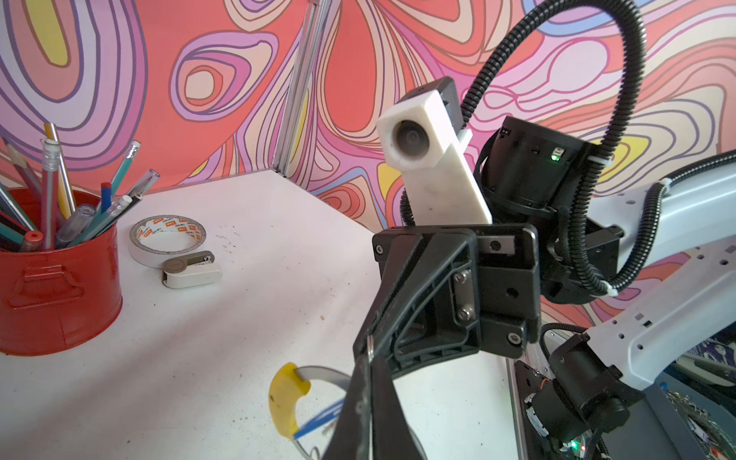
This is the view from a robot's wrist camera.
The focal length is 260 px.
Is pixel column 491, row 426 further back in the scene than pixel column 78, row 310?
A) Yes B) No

A

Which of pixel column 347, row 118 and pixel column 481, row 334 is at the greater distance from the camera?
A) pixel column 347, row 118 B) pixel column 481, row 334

A

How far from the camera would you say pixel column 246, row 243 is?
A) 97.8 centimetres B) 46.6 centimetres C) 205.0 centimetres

B

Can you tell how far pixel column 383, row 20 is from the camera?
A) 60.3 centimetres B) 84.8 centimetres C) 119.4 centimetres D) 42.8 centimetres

A

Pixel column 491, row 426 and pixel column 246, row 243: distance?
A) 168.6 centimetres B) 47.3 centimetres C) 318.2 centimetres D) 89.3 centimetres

B

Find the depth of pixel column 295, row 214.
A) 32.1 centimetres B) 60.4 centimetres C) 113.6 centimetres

B

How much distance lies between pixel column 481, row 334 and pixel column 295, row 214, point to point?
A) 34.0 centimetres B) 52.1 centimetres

B

